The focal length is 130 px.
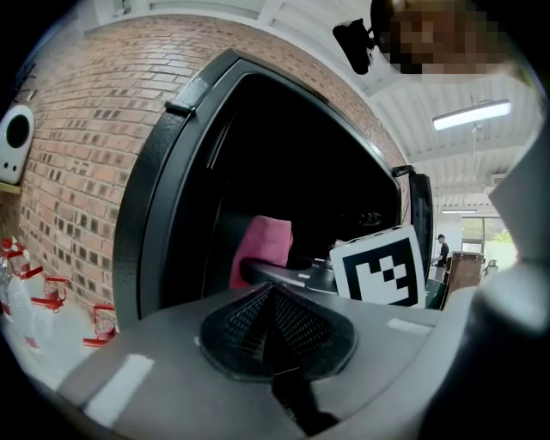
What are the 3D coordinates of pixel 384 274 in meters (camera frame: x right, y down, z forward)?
(0.073, 0.038, 0.068)

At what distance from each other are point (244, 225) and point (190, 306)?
330 mm

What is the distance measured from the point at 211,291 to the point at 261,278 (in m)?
0.303

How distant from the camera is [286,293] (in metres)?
0.089

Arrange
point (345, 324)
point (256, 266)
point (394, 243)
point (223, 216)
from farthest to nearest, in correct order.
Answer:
point (223, 216) > point (256, 266) > point (394, 243) > point (345, 324)

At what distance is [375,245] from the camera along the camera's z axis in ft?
0.241

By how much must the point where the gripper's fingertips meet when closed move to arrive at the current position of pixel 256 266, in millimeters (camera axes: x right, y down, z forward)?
(-31, 5, 36)

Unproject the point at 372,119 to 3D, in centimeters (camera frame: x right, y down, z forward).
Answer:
(101.7, -103.8, 96.9)

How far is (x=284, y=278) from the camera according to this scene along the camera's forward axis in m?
0.121

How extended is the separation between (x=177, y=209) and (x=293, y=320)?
0.336 feet

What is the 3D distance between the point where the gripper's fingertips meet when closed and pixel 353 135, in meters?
0.181

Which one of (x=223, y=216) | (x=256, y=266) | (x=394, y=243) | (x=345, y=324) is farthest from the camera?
(x=223, y=216)

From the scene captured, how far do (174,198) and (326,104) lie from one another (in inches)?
6.59

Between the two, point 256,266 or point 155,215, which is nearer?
point 155,215

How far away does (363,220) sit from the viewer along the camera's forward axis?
0.228m

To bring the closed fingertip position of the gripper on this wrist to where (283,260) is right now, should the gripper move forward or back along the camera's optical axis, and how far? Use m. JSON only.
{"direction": "forward", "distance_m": 0.038}

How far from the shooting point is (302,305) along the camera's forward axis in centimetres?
7.0

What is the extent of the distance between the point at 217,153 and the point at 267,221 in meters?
0.098

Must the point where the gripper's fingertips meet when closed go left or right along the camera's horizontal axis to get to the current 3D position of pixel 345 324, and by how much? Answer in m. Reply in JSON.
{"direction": "right", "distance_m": 0.025}

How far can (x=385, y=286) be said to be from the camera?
66mm

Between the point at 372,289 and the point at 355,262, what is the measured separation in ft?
0.076

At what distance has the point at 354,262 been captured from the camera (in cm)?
7.8

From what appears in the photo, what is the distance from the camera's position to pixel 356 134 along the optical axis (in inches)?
5.21

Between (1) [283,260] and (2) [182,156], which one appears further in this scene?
(1) [283,260]

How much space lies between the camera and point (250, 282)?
152mm

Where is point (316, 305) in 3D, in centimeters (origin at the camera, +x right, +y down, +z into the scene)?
(2.5, 5.3, 6.8)

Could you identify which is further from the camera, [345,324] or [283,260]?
[283,260]
